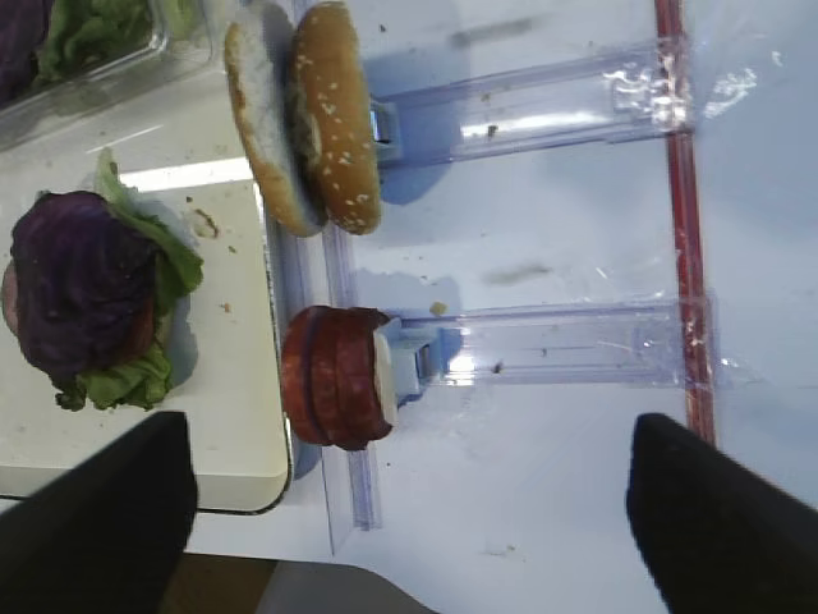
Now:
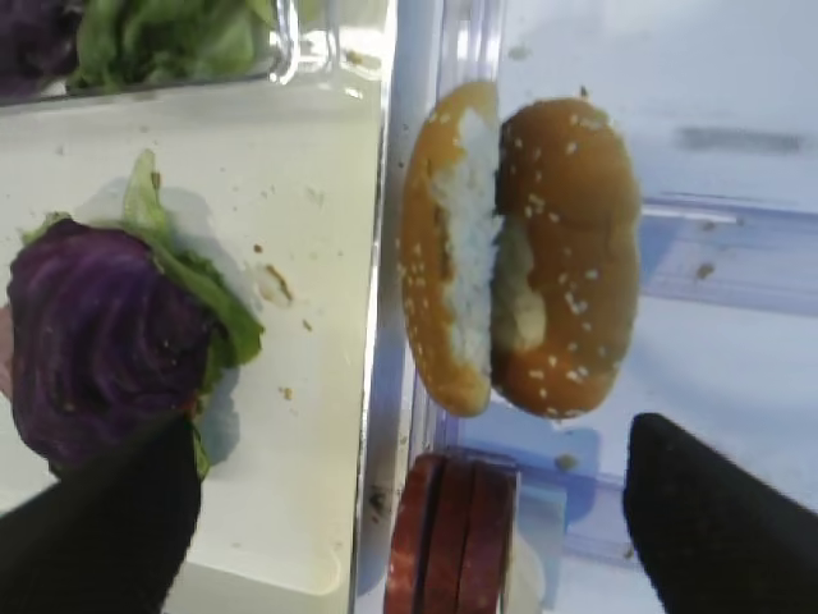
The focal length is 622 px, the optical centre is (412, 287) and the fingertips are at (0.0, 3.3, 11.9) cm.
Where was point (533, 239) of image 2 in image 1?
[303, 82]
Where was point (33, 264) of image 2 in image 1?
[26, 226]
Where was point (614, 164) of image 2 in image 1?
[338, 21]
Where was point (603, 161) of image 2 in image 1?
[331, 20]
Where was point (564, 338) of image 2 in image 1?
[329, 135]
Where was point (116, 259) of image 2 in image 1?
[81, 209]
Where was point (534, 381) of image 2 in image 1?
[329, 179]
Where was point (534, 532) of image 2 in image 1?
[414, 355]
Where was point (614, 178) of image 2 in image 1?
[341, 25]
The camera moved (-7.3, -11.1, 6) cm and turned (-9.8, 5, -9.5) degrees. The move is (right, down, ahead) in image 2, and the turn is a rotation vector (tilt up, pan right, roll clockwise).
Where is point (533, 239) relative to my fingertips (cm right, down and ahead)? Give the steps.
Same point in image 1: (303, 82)
Lens distortion: small
Without the rotation = (303, 82) rotated by (9.8, -5, 9.5) degrees = (284, -71)
Parallax in y = -71 - 239 = -310 px
Pixels from centre = -71 - 287 = -358 px
Depth = (focal length * move down - pixels from centre * move ahead) / parallax = (622 * (-11.1) - (-358) * 6) / (-310) = (-6904.2 - (-2148)) / (-310) = -4756.2 / (-310) = 15.3 cm
Right of the camera = (x - centre x) * depth / focal length = (533 - 412) * 15.3 / 622 = 3.0 cm
Down from the camera = (y - centre y) * depth / focal length = (239 - 287) * 15.3 / 622 = -1.2 cm
Offset = (right, down, depth) - fingertips = (3.0, -1.2, 15.3) - (0.0, 3.3, 11.9) = (3.0, -4.5, 3.4) cm
Between the fingers? no
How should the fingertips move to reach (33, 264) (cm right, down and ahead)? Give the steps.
Same point in image 1: (26, 226)
Lens distortion: small
Without the rotation = (26, 226) rotated by (9.8, -5, 9.5) degrees = (-46, 33)
Parallax in y = 33 - 264 = -231 px
Pixels from centre = 33 - 287 = -254 px
Depth = (focal length * move down - pixels from centre * move ahead) / parallax = (622 * (-11.1) - (-254) * 6) / (-231) = (-6904.2 - (-1524)) / (-231) = -5380.2 / (-231) = 23.3 cm
Right of the camera ≈ -14.0 cm
Down from the camera ≈ -0.9 cm
Offset = (right, down, depth) - fingertips = (-14.0, -0.9, 23.3) - (0.0, 3.3, 11.9) = (-14.0, -4.2, 11.4) cm
Between the fingers? no
